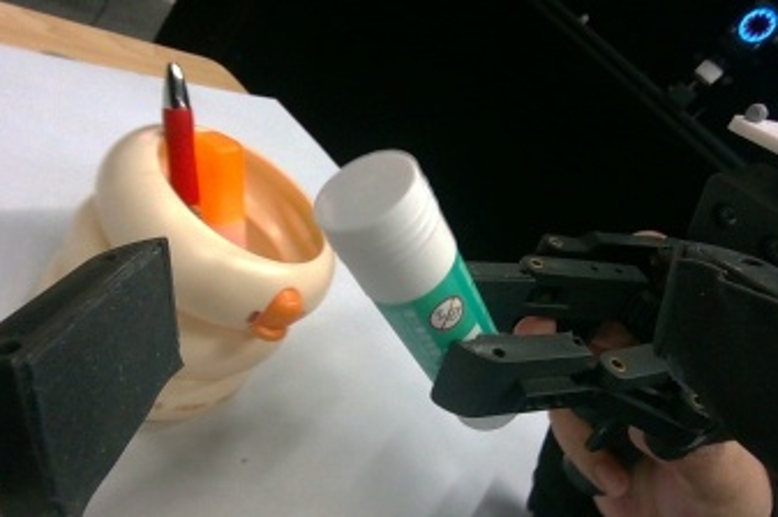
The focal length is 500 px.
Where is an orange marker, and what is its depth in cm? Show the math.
Position in the image: (220, 160)
Endpoints: (199, 189), (243, 187)
Span in the image = sqrt((243 - 199)^2 + (189 - 187)^2) = 44 px
Real span ≈ 1.8 cm
Depth = focal length * real span / span in the image = 500 * 1.8 / 44 = 20.5 cm
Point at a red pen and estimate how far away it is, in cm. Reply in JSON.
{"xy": [176, 111], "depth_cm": 18.9}
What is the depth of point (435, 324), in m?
0.123
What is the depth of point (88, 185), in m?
0.296
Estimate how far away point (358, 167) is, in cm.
11.3
